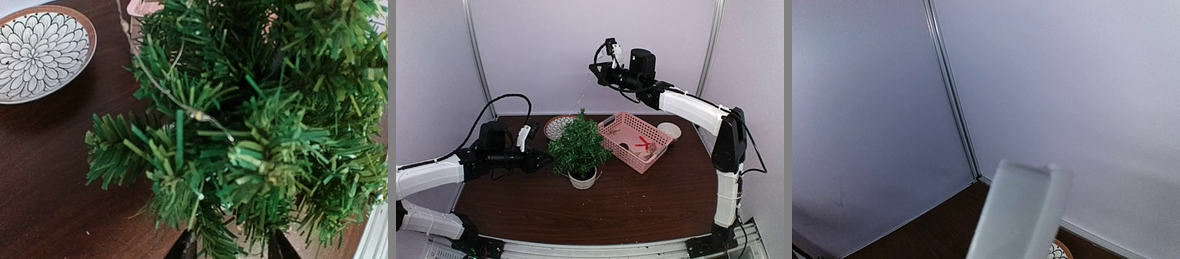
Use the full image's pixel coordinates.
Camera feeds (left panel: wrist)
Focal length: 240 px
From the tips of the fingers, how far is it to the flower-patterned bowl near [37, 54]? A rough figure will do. Close to 0.37 metres.
